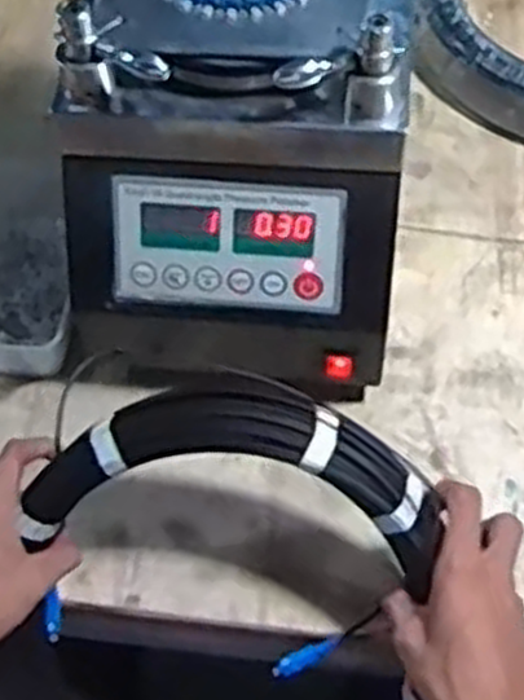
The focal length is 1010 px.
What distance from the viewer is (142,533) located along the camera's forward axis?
723 mm

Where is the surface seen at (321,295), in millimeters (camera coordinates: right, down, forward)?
(39, -37, 667)

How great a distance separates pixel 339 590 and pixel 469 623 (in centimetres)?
13.5

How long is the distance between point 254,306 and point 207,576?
0.621 feet

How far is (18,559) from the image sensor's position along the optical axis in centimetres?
61.2

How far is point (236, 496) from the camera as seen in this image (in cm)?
73.1

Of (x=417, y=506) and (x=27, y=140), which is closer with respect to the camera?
(x=417, y=506)

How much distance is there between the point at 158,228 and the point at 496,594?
305mm

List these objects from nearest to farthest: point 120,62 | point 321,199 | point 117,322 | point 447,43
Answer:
point 120,62
point 321,199
point 117,322
point 447,43

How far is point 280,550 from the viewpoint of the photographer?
28.00 inches

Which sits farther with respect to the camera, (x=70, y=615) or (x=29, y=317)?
(x=29, y=317)

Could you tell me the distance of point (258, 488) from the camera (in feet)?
2.410

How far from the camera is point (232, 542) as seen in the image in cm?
71.7

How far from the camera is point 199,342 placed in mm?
789

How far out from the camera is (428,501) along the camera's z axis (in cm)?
62.5

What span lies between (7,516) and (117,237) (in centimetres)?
19.1

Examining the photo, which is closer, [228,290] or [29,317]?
[228,290]

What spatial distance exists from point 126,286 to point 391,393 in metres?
0.219

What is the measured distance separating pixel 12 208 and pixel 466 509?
1.477 feet

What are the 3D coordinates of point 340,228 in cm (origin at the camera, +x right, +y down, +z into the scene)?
(5.1, -7.9, 64.7)

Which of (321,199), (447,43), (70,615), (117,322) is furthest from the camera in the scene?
(447,43)

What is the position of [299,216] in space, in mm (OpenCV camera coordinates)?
(24, -86, 647)

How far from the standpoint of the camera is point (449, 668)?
1.866 ft
